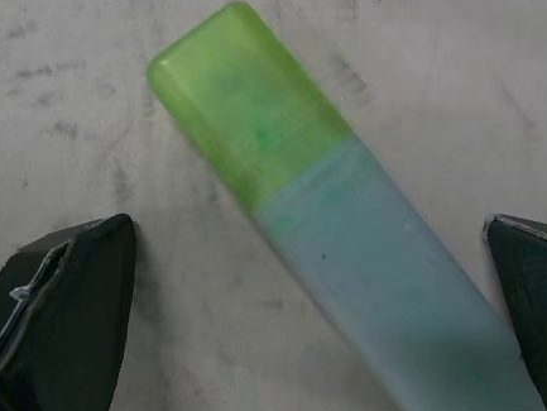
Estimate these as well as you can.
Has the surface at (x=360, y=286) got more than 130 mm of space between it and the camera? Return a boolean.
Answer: false
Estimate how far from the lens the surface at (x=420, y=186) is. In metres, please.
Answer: 0.104 m
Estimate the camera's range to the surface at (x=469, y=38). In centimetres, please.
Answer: 11.0 cm
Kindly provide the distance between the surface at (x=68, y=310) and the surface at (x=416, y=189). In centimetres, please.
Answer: 7.0 cm
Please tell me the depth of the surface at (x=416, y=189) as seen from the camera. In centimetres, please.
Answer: 10.4 cm
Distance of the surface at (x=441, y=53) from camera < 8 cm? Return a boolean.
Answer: false
